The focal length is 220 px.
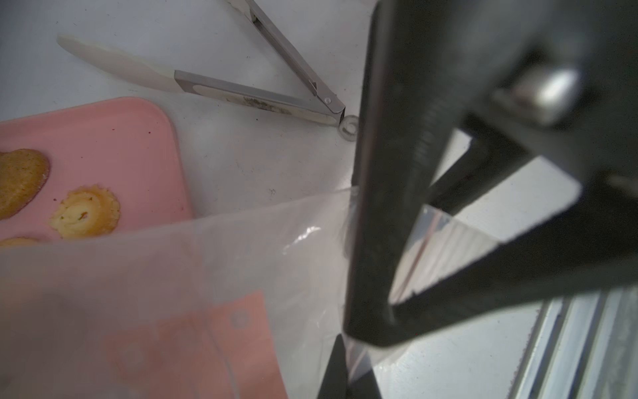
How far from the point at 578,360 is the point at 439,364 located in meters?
0.122

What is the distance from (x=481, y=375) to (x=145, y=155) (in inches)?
12.43

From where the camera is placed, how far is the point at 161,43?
0.208 meters

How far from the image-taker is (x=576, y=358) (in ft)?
0.609

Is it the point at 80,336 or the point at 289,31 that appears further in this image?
the point at 289,31

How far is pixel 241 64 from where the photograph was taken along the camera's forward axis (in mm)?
210

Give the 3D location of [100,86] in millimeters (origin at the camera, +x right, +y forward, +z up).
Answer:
(-203, 195, 101)

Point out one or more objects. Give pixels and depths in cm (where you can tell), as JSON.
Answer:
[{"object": "clear resealable bag", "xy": [242, 276]}, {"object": "tray", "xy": [114, 138], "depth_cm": 18.2}]

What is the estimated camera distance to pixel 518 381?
17.8cm

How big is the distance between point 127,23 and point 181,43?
0.054 metres

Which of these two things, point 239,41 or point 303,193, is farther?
point 239,41

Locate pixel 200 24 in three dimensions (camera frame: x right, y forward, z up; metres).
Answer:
(-0.129, 0.216, 0.168)

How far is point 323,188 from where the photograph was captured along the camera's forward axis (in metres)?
0.192

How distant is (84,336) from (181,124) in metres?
0.161

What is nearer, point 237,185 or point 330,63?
point 237,185

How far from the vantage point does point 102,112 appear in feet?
0.608

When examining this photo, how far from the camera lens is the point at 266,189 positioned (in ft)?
0.617

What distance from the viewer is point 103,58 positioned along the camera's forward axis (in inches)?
7.85
